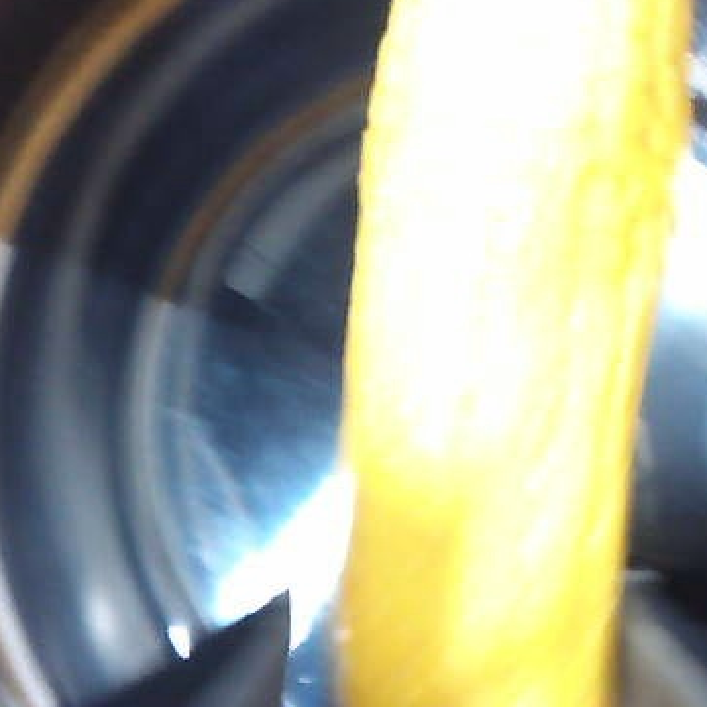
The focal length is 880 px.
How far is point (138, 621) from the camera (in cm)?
17.2
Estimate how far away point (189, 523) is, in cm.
17.9
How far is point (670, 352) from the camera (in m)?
0.164
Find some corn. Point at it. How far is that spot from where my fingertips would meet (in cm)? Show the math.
Where the fingertips would meet: at (476, 636), depth ≈ 12.3 cm
Corn: at (503, 376), depth ≈ 10.8 cm
Forward = object depth − fingertip depth = 10.8 − 12.3 = -1.5 cm
Right of the fingertips ≈ 0.3 cm
Down from the fingertips ≈ -3.5 cm
Straight-line distance = √(forward² + right² + down²) = √((-1.5)² + 0.3² + (-3.5)²) = 3.8 cm
